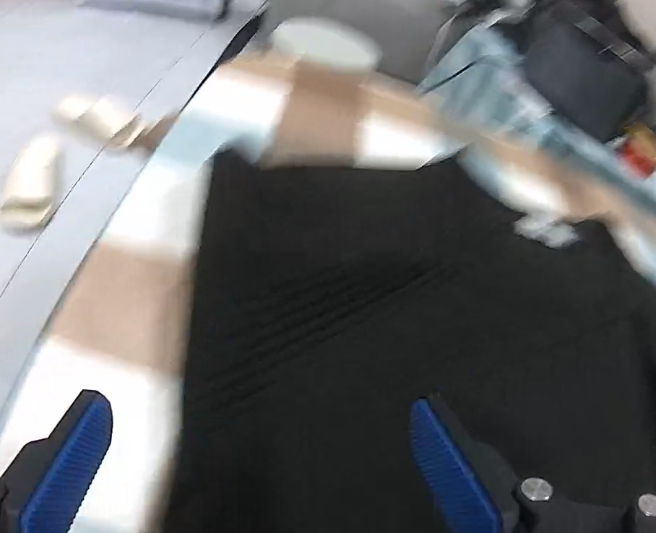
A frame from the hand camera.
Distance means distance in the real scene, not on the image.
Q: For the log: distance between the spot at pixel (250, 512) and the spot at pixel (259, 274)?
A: 0.132 m
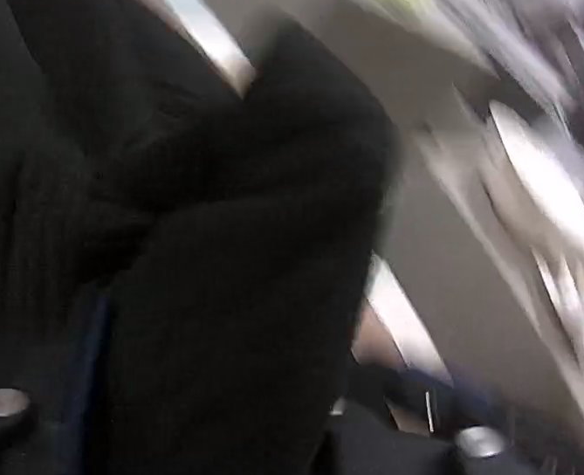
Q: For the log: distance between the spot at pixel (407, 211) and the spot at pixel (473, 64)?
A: 0.774 m
